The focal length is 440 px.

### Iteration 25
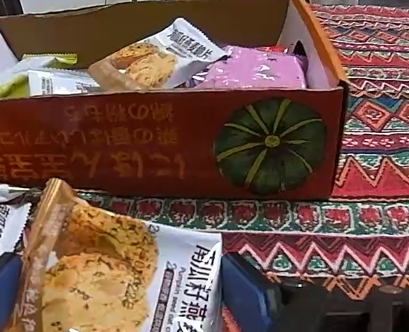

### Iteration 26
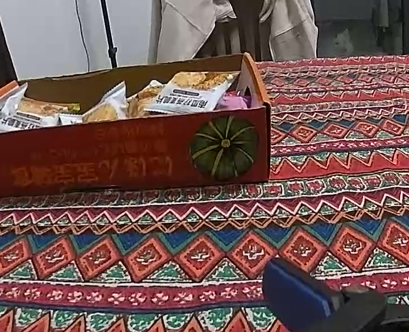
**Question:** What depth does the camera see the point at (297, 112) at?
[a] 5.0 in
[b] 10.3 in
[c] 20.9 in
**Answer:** c

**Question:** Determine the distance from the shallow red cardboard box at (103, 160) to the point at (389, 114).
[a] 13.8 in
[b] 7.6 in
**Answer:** a

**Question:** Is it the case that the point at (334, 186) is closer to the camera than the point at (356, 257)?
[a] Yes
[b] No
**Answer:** b

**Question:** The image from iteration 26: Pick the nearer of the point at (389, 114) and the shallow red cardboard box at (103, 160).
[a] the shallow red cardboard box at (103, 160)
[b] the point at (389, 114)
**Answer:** a

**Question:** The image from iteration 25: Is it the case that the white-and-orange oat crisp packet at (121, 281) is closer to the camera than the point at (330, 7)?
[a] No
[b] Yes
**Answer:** b

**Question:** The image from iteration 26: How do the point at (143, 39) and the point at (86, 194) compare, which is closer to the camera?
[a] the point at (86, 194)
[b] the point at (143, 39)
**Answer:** a

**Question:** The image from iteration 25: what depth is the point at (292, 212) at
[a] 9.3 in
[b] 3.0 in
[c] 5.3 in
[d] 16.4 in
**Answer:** a

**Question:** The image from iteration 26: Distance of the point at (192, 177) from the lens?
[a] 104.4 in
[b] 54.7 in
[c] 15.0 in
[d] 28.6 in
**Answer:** c

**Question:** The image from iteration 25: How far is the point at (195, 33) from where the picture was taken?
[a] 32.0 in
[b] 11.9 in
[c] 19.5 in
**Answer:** b

